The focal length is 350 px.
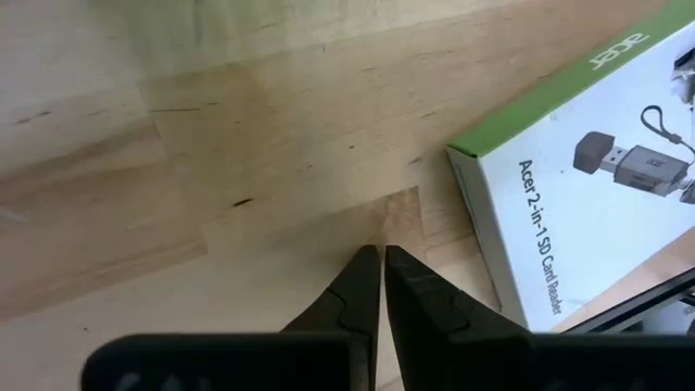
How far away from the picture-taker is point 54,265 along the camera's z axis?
0.082 m

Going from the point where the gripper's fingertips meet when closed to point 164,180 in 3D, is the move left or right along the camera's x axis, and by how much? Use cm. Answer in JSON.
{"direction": "left", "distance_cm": 5.5}

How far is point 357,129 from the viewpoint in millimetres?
96

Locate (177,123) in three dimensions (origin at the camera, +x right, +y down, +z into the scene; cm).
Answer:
(-4.0, -1.8, 8.2)

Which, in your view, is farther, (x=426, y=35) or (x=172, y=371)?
(x=426, y=35)

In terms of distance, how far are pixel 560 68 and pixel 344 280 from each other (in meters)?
0.098

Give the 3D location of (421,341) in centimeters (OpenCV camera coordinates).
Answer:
(1.4, 2.8, 6.9)

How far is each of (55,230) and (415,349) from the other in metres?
0.085

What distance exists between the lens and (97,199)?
81 mm

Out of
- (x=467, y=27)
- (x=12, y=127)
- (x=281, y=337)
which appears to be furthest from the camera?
(x=467, y=27)

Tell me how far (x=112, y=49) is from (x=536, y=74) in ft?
0.378

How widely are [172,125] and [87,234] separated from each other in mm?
33

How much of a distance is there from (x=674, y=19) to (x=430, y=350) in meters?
0.131

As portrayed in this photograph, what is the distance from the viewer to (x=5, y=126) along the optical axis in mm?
71

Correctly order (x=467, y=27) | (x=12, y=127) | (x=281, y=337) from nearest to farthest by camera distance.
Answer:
(x=281, y=337)
(x=12, y=127)
(x=467, y=27)

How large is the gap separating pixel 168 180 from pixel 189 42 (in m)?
0.032

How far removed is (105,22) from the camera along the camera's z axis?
7.1 centimetres

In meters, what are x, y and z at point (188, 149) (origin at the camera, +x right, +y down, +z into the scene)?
(-0.039, -0.012, 0.084)

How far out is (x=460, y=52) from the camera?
0.100 m

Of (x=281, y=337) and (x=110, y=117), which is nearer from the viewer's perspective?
(x=281, y=337)

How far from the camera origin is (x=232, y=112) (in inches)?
3.34

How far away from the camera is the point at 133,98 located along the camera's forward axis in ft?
0.253

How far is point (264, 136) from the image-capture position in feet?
0.292

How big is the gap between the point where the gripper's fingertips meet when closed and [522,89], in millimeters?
70

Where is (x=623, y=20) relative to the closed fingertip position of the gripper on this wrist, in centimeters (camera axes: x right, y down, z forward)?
(8.1, -7.9, 0.6)
